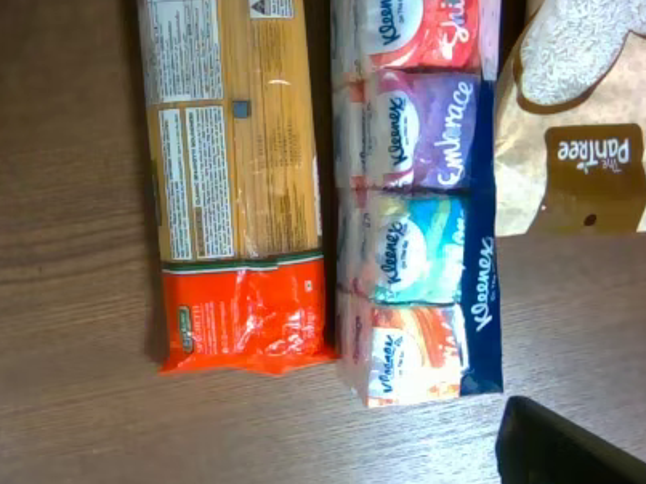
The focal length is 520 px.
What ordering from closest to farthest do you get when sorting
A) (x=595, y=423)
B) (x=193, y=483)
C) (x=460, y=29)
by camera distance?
(x=460, y=29), (x=193, y=483), (x=595, y=423)

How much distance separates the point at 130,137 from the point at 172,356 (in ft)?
0.40

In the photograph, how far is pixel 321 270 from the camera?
0.925 ft

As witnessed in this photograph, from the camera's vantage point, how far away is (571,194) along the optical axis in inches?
12.59

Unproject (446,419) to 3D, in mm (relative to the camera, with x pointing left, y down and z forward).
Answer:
(-74, 109, 336)

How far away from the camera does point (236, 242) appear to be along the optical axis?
25.8cm

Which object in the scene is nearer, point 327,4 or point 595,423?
point 327,4

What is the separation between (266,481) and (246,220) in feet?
0.54

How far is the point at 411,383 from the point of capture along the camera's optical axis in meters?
0.26

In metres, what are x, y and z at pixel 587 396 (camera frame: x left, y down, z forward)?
(-0.165, 0.098, 0.359)

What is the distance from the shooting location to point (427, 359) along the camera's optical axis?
259 mm

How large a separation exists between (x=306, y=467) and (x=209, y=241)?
157 millimetres

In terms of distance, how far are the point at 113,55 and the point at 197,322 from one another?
150 mm

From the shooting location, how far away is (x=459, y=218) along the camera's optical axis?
249 millimetres

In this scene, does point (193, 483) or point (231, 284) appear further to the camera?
point (193, 483)

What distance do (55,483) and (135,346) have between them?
0.09 metres

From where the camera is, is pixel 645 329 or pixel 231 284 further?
pixel 645 329

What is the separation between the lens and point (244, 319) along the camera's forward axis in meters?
0.26

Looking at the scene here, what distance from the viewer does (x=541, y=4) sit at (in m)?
0.29

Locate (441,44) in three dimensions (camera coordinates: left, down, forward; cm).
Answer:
(-5.2, -8.9, 24.1)

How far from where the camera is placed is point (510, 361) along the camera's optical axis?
0.34m

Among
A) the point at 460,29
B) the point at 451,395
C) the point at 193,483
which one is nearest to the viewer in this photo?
the point at 460,29

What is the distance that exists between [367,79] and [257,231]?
0.09 meters
